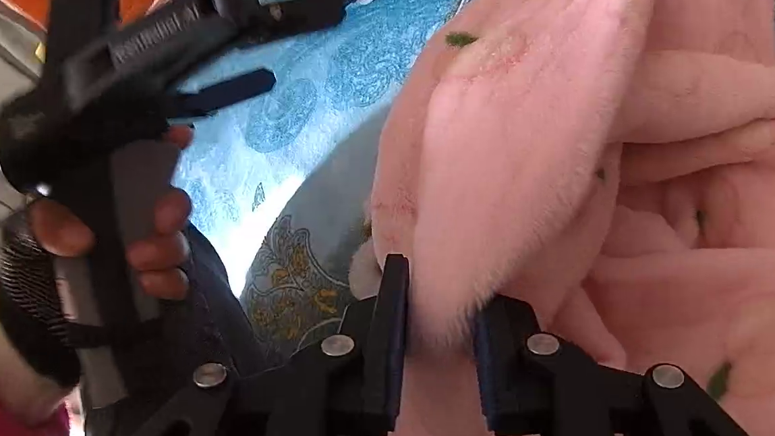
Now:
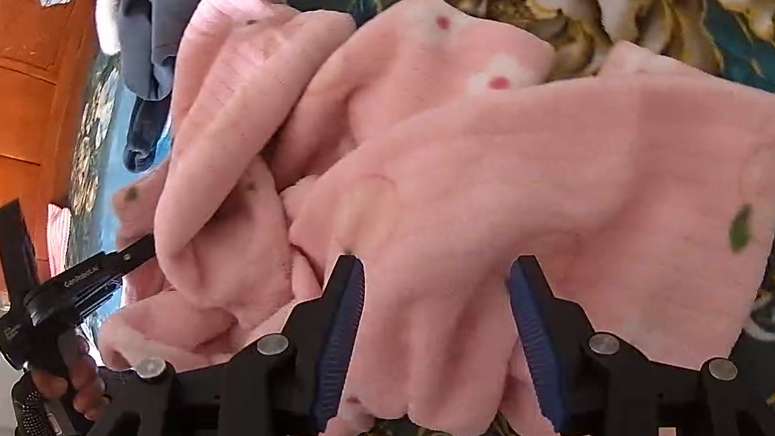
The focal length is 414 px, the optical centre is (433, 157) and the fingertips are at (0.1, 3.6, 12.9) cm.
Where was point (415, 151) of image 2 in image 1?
out of view
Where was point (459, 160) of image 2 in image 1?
out of view
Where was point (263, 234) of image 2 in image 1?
[585, 240]
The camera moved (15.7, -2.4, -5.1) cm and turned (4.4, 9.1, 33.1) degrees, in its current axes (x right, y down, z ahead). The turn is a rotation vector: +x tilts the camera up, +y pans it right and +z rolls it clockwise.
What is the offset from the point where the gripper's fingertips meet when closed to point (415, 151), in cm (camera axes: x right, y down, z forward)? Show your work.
Same point in image 1: out of view, so can't triangulate
Estimated depth ≈ 17.0 cm
Right of the camera = (x − centre x) × depth ÷ focal length = (415 − 433) × 17.0 ÷ 414 = -0.7 cm
Down from the camera = (y − centre y) × depth ÷ focal length = (151 − 157) × 17.0 ÷ 414 = -0.2 cm
Offset = (right, down, depth) − fingertips = (-0.7, -0.2, 17.0) − (0.1, 3.6, 12.9) = (-0.8, -3.8, 4.1) cm
Would the fingertips close on that exact spot? no
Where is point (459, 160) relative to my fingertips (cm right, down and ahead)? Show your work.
Same point in image 1: out of view, so can't triangulate
Estimated depth ≈ 16.0 cm
Right of the camera = (x − centre x) × depth ÷ focal length = (459 − 433) × 16.0 ÷ 414 = 1.0 cm
Down from the camera = (y − centre y) × depth ÷ focal length = (160 − 157) × 16.0 ÷ 414 = 0.1 cm
Offset = (right, down, depth) − fingertips = (1.0, 0.1, 16.0) − (0.1, 3.6, 12.9) = (0.9, -3.5, 3.1) cm
Would the fingertips close on that exact spot? no
